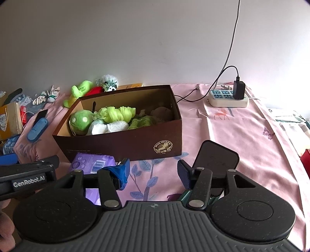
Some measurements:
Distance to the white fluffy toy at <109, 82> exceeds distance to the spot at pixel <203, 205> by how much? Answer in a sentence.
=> The white fluffy toy at <109, 82> is farther by 62.6 cm.
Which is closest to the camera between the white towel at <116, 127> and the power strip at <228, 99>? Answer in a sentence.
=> The closer one is the white towel.
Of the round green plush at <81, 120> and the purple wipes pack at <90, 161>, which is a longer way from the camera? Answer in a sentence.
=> It's the round green plush.
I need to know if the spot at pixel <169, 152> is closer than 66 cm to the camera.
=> Yes.
